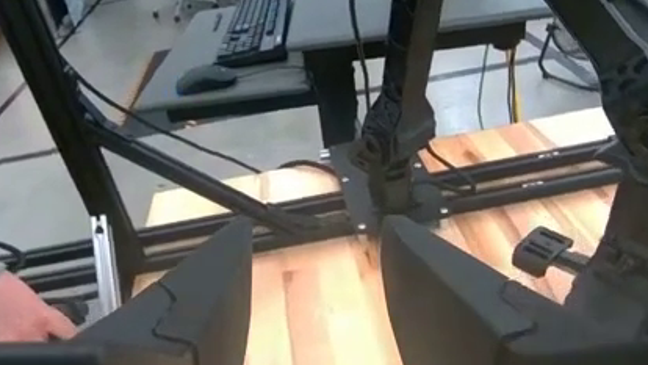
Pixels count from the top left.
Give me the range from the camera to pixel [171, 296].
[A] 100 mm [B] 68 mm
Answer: [B]
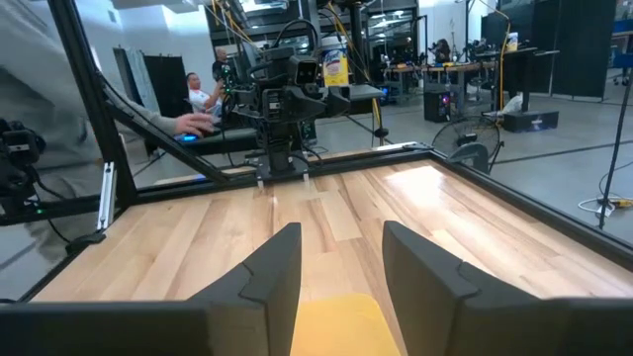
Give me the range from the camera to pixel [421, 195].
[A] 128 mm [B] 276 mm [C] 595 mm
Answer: [C]
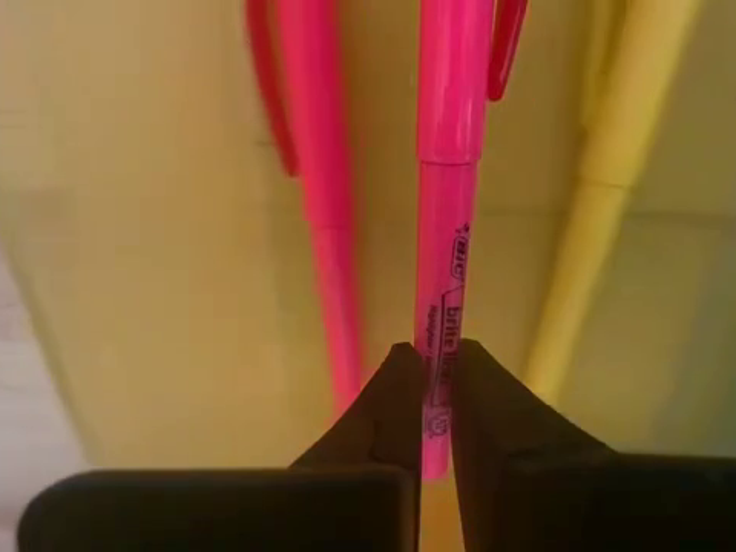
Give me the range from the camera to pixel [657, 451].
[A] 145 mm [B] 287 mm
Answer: [A]
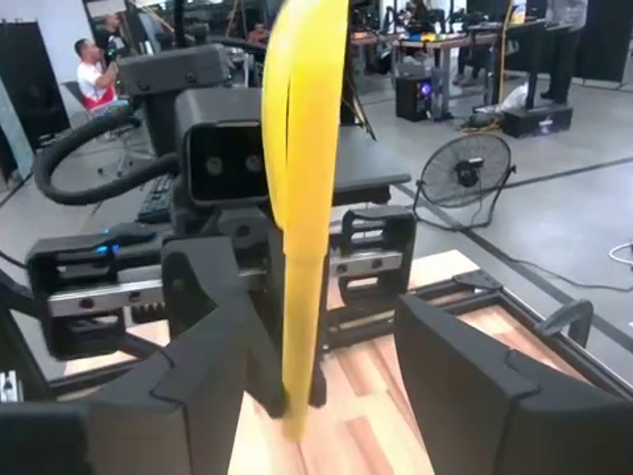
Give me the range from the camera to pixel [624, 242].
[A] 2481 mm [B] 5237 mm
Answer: [A]
